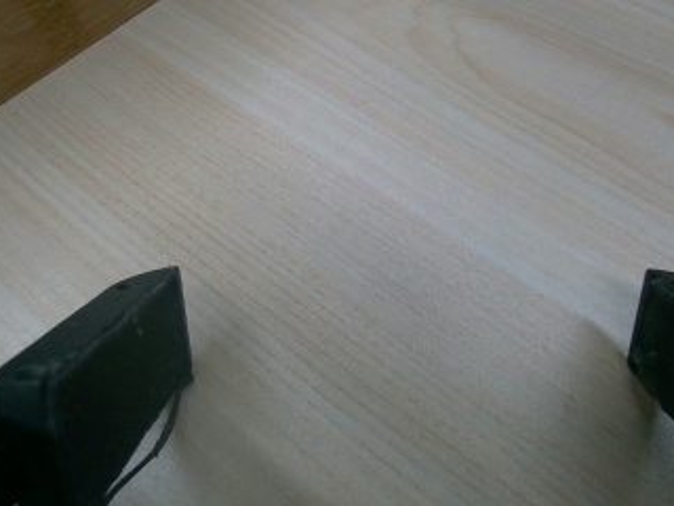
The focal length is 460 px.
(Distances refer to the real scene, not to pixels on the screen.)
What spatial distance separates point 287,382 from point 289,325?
15mm

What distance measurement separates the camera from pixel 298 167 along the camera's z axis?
0.150 m

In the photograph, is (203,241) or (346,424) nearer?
(346,424)

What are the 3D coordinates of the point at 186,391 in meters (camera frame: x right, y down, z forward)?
(-0.038, 0.035, 0.118)

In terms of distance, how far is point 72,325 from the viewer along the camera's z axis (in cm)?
7.1

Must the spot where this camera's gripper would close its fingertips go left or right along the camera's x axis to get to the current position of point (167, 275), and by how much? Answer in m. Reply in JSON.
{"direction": "left", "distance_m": 0.047}

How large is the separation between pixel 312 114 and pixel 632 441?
5.31 inches

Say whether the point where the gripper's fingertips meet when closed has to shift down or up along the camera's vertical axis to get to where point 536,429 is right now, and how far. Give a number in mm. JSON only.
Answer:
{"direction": "down", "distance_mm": 35}

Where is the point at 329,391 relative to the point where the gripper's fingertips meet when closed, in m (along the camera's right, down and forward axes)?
(-0.018, 0.027, 0.006)

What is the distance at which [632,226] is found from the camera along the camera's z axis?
132mm

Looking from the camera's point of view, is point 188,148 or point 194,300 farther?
point 188,148

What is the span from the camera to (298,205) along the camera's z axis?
5.66 inches

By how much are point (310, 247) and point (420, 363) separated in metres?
0.046

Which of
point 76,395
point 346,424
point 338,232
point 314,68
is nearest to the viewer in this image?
point 76,395

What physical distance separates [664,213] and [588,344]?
0.170 ft

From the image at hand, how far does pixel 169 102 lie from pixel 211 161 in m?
0.033

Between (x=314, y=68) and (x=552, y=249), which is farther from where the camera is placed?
(x=314, y=68)

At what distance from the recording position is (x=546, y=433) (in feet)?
0.357

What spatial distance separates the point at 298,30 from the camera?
180 mm

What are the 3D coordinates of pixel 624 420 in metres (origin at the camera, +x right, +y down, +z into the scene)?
(0.071, 0.042, 0.108)

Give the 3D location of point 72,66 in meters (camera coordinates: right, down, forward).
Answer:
(-0.100, -0.071, 0.180)

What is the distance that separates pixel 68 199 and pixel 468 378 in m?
0.134

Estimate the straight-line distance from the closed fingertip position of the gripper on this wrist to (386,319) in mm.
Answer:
17

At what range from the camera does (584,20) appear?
0.174m

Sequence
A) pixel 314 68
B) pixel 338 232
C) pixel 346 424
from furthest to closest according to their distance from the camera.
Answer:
pixel 314 68 > pixel 338 232 > pixel 346 424

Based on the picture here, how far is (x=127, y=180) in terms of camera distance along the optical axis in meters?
0.153

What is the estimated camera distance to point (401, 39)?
0.574 ft
